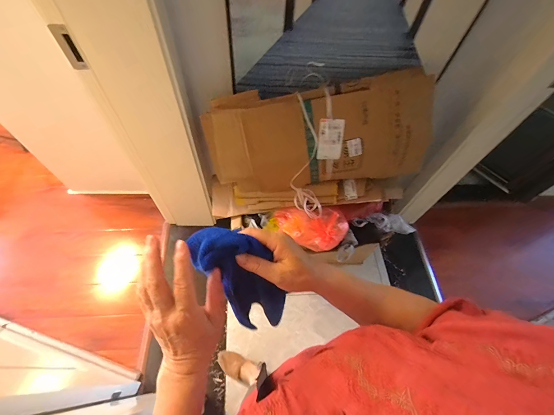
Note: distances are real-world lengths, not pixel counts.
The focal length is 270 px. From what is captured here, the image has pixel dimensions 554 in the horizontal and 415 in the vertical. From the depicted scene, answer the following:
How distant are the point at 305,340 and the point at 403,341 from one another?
41.09 inches

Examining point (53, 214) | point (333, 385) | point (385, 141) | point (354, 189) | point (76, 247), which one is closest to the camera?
point (333, 385)

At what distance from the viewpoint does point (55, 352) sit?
105.6 cm

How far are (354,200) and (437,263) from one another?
137.6cm

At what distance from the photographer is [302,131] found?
0.84 meters

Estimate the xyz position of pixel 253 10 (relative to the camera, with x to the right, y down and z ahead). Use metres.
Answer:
(-0.062, -0.523, 0.708)

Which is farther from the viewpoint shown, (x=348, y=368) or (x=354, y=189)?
(x=354, y=189)

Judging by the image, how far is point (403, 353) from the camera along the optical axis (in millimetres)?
270

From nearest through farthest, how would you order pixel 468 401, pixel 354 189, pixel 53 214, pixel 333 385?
pixel 468 401
pixel 333 385
pixel 354 189
pixel 53 214

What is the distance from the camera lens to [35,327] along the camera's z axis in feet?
3.94

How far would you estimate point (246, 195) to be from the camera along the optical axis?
109.7 centimetres

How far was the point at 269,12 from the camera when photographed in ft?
2.35

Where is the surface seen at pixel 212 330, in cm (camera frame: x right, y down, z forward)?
(-7.7, 14.7, 31.8)

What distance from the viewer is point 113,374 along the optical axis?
1.05 metres

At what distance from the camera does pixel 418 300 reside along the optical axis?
1.276 feet

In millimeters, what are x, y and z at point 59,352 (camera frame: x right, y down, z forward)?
(-863, 575, 1059)

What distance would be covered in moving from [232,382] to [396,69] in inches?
53.02

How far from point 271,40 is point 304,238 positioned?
2.141 feet

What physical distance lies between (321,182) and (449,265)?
1.56 meters

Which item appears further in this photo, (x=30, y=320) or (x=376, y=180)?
(x=30, y=320)

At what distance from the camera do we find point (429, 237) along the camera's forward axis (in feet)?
6.46

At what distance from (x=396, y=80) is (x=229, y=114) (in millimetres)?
560
